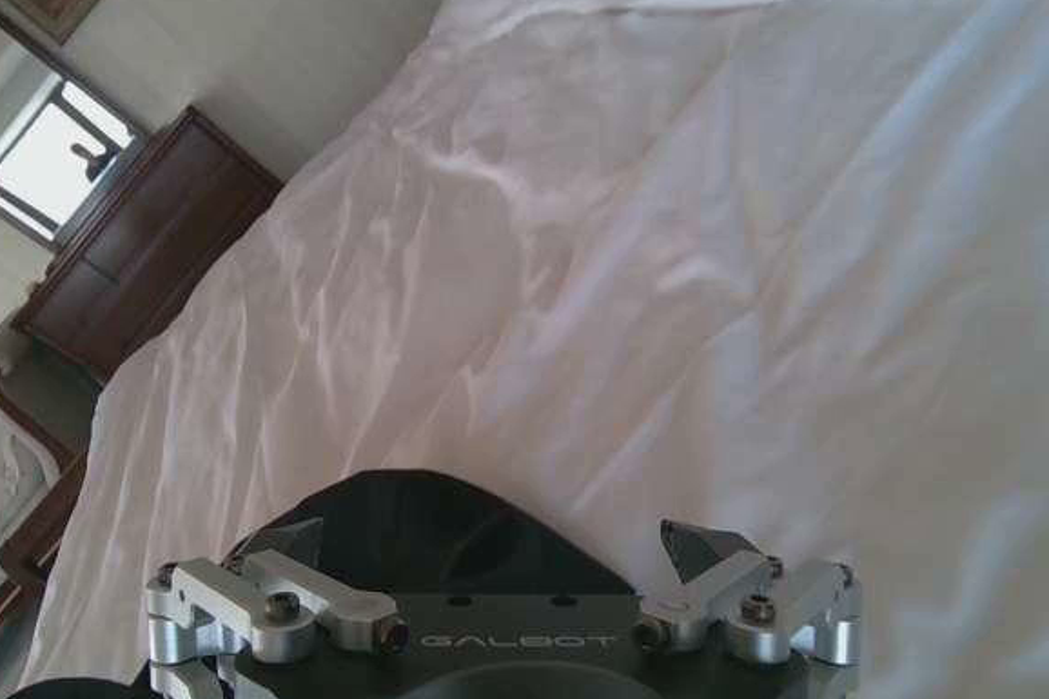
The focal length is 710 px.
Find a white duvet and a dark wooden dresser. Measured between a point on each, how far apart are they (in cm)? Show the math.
White duvet: pixel (679, 242), depth ≈ 45.4 cm
Dark wooden dresser: pixel (191, 191), depth ≈ 283.4 cm
Difference across the image ≈ 137.1 cm
Depth difference = 283.4 - 45.4 = 238.0 cm
Distance = √(difference across the image² + depth difference²) = √(137.1² + 238.0²) = 274.7 cm
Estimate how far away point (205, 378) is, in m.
1.036
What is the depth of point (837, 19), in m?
0.461
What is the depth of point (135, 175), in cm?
275.3
